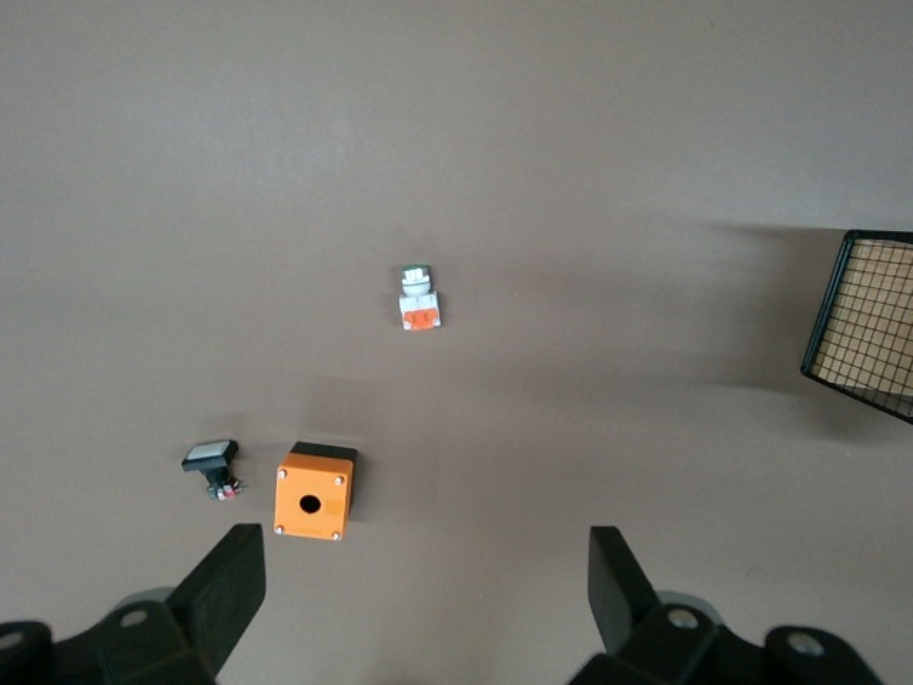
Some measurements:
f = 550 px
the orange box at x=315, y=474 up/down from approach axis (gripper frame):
down by 4 in
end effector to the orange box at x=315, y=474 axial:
15 in
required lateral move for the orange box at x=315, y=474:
left
